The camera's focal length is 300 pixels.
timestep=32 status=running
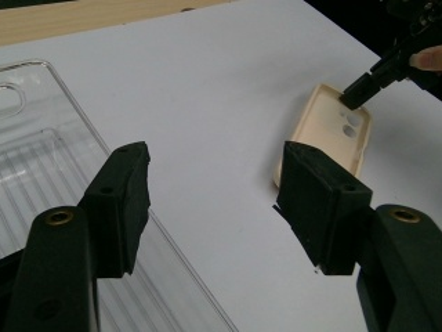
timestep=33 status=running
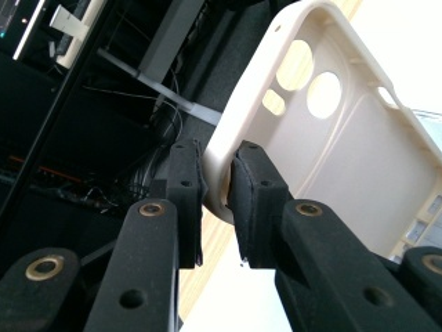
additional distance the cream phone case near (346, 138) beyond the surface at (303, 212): 6.6 cm
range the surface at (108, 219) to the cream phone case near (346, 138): 142.3 cm
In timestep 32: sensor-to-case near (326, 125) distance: 37.7 cm
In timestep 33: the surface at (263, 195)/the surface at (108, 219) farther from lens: the surface at (108, 219)
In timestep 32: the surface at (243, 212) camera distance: 27.9 cm
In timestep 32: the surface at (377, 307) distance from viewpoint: 6.9 cm
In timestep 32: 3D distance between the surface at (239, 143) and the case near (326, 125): 12.2 cm
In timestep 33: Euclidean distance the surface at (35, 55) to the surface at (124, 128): 51.9 cm
